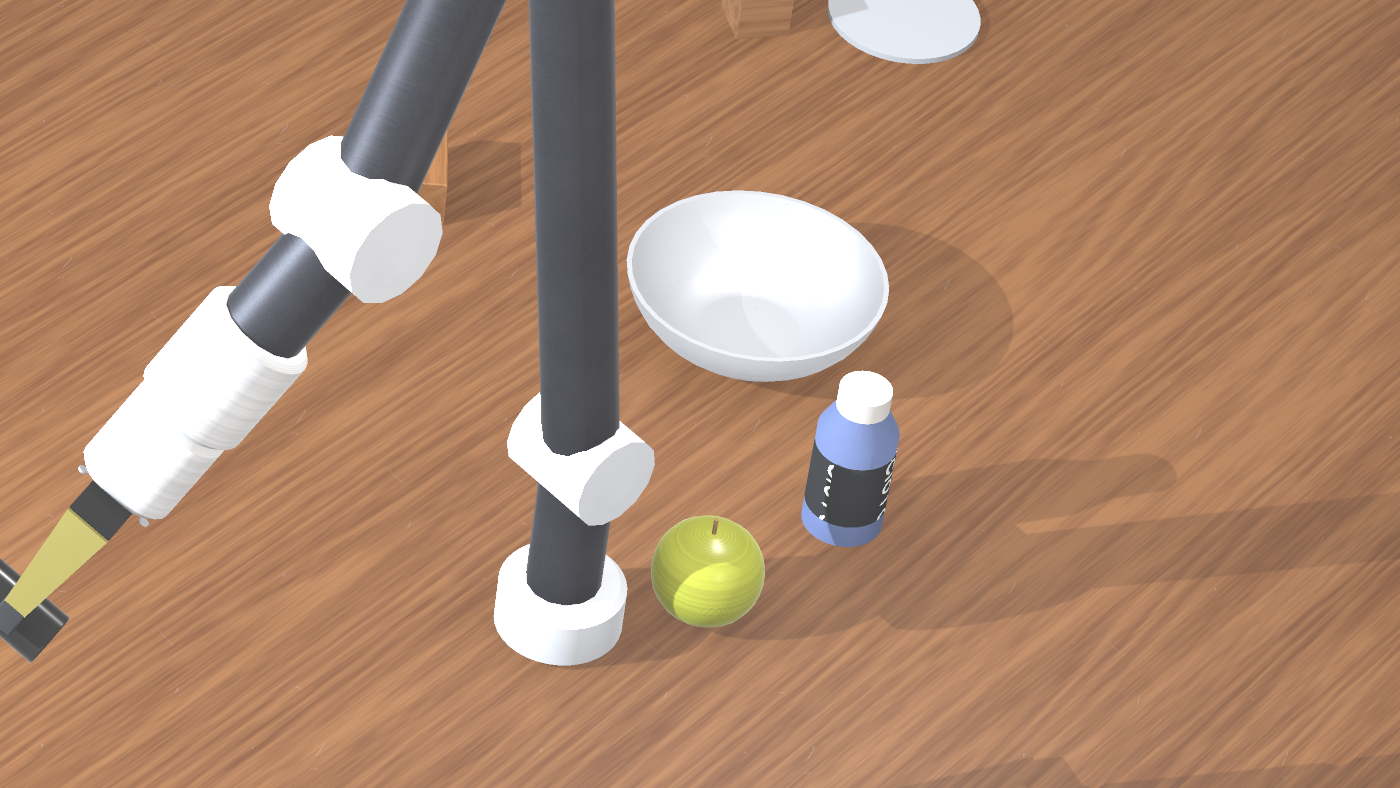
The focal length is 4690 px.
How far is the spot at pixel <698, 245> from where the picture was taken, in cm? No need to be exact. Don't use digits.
two hundred seventy-eight centimetres
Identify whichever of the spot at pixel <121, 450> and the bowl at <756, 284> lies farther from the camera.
the bowl at <756, 284>
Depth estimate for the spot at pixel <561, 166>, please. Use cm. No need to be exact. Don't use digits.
two hundred twenty-nine centimetres
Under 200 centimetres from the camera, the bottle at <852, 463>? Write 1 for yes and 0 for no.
0
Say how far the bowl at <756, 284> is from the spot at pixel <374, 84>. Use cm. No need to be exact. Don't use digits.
seventy-one centimetres
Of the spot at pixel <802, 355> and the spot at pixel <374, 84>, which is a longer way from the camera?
the spot at pixel <802, 355>
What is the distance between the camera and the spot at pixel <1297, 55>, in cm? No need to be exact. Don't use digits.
three hundred four centimetres
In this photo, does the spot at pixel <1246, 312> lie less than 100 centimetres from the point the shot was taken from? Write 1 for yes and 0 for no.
0
